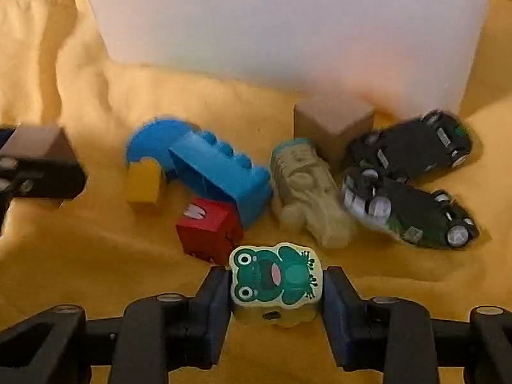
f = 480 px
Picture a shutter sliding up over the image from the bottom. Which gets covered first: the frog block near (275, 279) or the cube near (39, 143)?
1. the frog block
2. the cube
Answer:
1.
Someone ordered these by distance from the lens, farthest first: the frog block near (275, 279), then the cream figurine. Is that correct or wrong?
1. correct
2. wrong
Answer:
2.
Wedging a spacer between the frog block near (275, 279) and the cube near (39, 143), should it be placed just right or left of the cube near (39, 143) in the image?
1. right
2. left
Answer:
1.
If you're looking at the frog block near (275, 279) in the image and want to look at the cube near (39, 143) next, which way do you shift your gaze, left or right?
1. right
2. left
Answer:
2.
